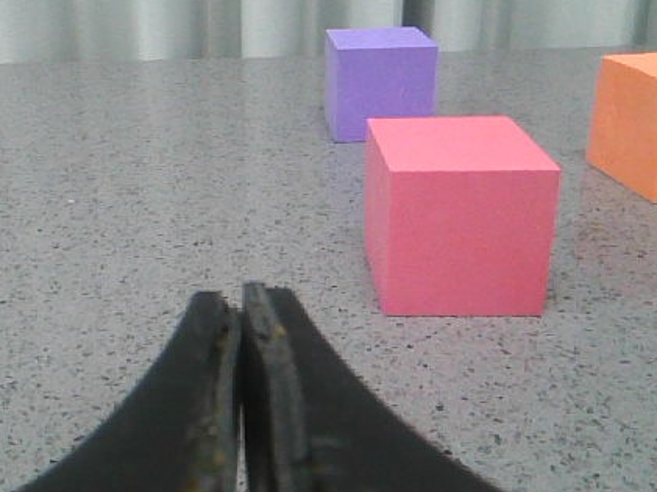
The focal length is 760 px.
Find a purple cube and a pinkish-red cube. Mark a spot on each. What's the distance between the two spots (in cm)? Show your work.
Purple cube: at (381, 67), depth ≈ 46.4 cm
Pinkish-red cube: at (461, 186), depth ≈ 27.6 cm
Offset in the image plane ≈ 6.7 cm
Depth offset = 46.4 - 27.6 = 18.8 cm
Straight-line distance = √(offset in the image plane² + depth offset²) = √(6.7² + 18.8²) = 20.0 cm
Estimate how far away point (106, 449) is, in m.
0.074
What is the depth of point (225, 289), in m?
0.318
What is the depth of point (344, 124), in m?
0.477
